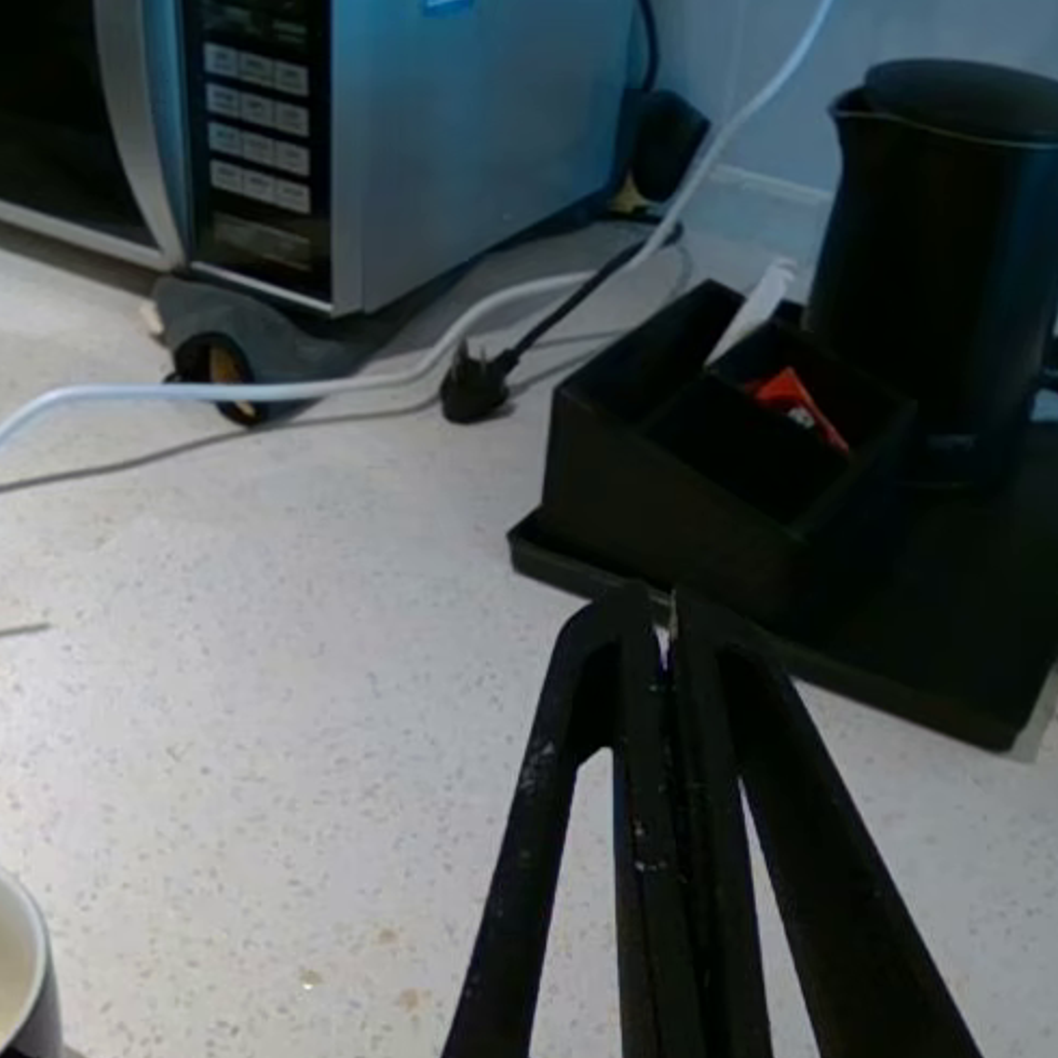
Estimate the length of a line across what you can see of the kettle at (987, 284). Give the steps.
Actual size ≈ 19.3 cm
Endpoints: (962, 481), (1016, 72)
Size in pixels = √((1016 − 962)² + (481 − 72)²) = 413 px
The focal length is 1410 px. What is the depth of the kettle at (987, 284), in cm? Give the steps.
Distance from the camera = focal length × actual size / size in pixels = 1410 × 19.3 / 413 = 65.9 cm
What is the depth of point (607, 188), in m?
0.982
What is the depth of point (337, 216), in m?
0.727
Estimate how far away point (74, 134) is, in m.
0.782
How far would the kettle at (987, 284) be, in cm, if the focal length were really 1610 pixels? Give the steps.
Distance from the camera = focal length × actual size / size in pixels = 1610 × 19.3 / 413 = 75.2 cm
